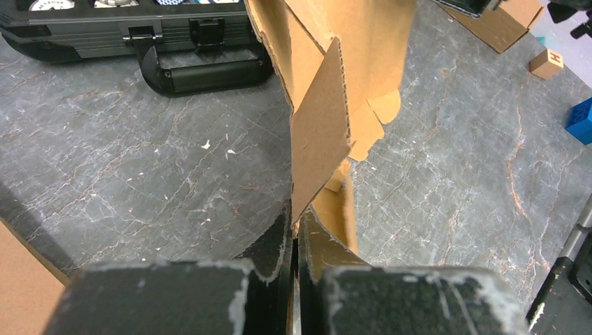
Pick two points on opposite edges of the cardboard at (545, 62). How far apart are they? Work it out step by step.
True size ≈ 4.0 cm
Opposite edges: (539, 54), (554, 74)
Apparent size = sqrt((554 - 539)^2 + (74 - 54)^2) = 25 px
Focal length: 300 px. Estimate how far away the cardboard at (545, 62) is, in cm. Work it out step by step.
Depth = focal length * true size / apparent size = 300 * 4.0 / 25 = 48.0 cm
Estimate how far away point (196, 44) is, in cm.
30.9
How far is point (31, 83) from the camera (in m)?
0.28
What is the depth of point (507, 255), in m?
0.34
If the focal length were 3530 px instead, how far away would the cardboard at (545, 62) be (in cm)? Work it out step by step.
Depth = focal length * true size / apparent size = 3530 * 4.0 / 25 = 564.8 cm
